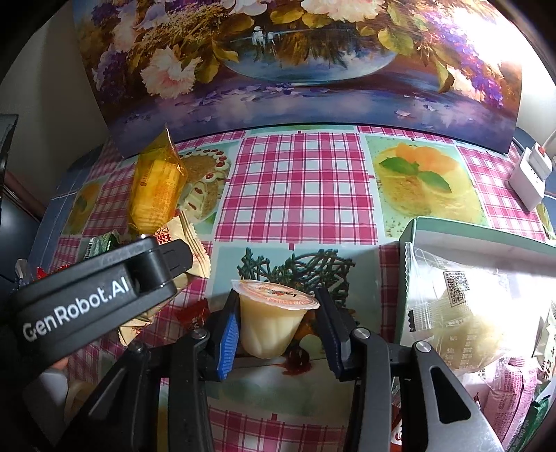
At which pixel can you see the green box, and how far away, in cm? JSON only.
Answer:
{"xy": [451, 231], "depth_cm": 10.6}

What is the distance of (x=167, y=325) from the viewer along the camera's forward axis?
14.1cm

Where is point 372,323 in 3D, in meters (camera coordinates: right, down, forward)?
(0.059, 0.053, 0.117)

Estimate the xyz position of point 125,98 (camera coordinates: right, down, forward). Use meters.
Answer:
(-0.206, -0.191, 0.187)

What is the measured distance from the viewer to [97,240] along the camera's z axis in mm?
167

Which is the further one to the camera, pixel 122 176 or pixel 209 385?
pixel 122 176

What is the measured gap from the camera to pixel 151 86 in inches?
6.97

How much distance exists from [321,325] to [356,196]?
0.344 ft

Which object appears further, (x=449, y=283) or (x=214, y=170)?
(x=214, y=170)

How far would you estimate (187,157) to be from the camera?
21.9 centimetres

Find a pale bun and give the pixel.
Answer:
[455, 320]

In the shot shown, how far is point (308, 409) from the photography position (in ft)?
0.331

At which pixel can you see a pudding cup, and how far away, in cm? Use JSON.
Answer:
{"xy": [272, 321], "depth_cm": 10.0}

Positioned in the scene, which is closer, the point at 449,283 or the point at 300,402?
the point at 449,283

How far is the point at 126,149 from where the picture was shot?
25.6 cm

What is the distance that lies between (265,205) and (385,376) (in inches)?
5.66

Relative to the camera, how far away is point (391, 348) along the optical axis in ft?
0.223

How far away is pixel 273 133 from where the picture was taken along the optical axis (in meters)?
0.208

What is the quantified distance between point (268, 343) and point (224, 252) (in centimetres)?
7.9

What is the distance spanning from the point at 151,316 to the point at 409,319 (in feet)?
0.530
